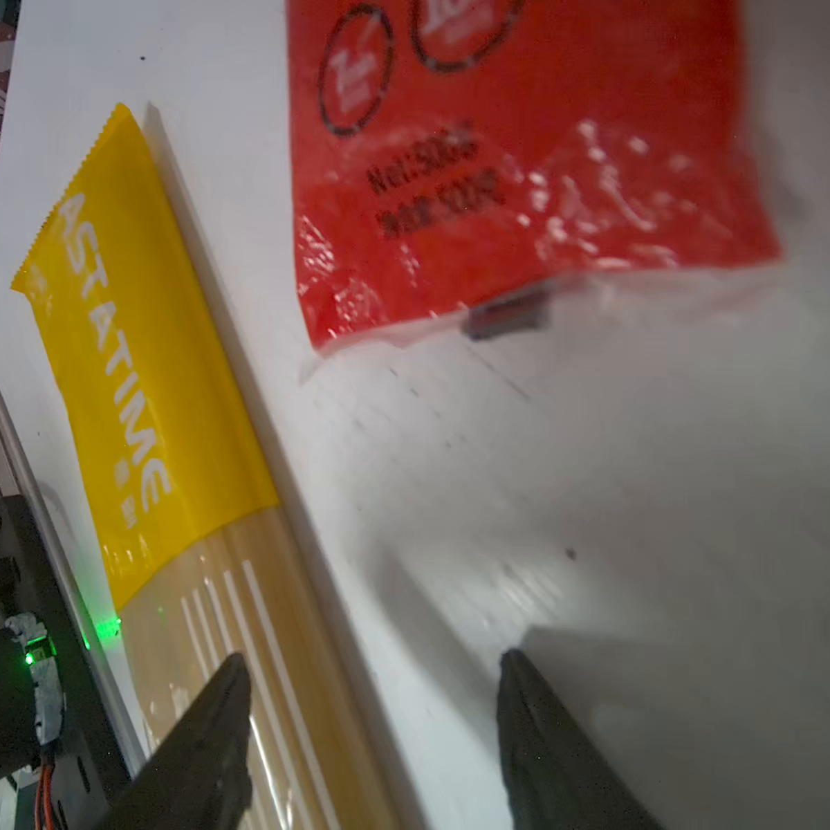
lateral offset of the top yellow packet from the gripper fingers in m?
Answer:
Left 0.056 meters
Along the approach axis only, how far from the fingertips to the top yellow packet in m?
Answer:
About 0.049 meters
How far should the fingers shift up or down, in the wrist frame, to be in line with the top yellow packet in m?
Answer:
Up 0.014 meters
